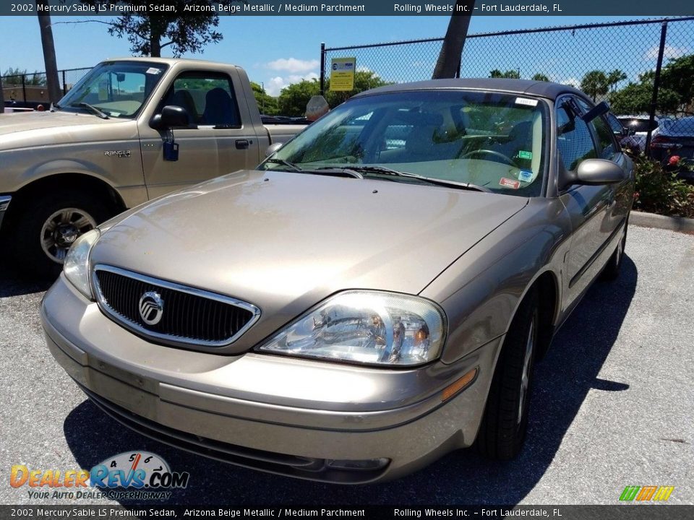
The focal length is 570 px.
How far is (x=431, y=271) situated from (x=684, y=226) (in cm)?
637

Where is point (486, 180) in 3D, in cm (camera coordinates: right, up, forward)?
(66, 38, 272)

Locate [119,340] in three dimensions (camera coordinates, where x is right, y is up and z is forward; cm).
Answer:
(-79, -28, 199)

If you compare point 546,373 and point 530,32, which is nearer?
point 546,373

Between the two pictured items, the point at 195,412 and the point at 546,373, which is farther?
the point at 546,373

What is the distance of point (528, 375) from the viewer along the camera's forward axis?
2.45m

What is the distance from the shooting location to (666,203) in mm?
7320

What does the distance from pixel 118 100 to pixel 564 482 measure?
14.8ft

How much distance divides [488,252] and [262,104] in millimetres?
59236

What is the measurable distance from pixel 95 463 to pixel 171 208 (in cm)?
110

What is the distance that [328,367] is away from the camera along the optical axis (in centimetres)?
171

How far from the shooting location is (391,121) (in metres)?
3.28

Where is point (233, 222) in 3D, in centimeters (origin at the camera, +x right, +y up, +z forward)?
(-45, 15, 227)

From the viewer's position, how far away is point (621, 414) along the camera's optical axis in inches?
111

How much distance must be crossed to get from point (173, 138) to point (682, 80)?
15.3 m

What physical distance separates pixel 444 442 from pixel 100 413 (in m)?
1.64

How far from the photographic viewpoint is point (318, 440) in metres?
1.67

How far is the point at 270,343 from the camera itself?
5.85 ft

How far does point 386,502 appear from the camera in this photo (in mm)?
2125

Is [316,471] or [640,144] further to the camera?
[640,144]

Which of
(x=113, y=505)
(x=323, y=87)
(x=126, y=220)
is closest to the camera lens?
(x=113, y=505)

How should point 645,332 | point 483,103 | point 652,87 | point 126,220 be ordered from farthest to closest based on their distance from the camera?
point 652,87, point 645,332, point 483,103, point 126,220

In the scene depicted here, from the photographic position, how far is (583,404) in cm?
290
